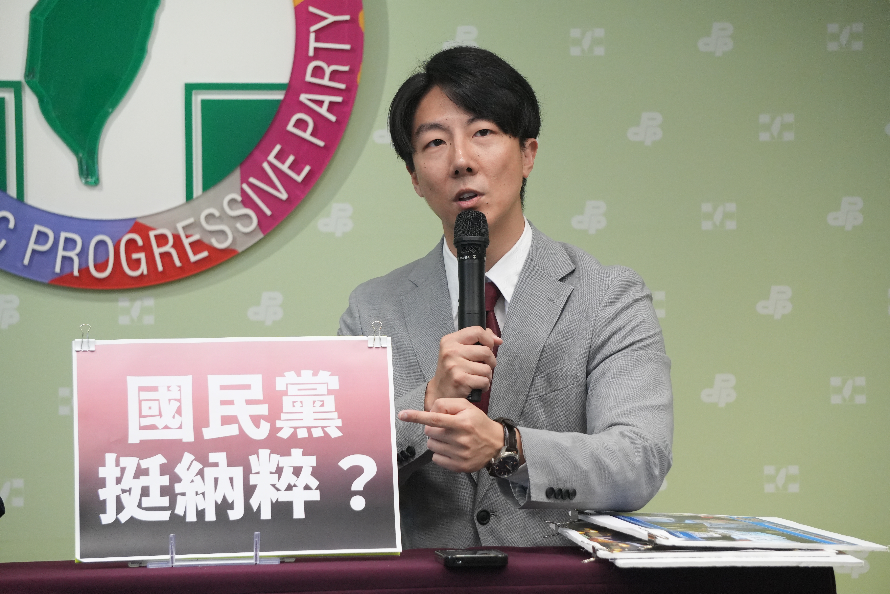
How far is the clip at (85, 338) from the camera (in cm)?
494.5
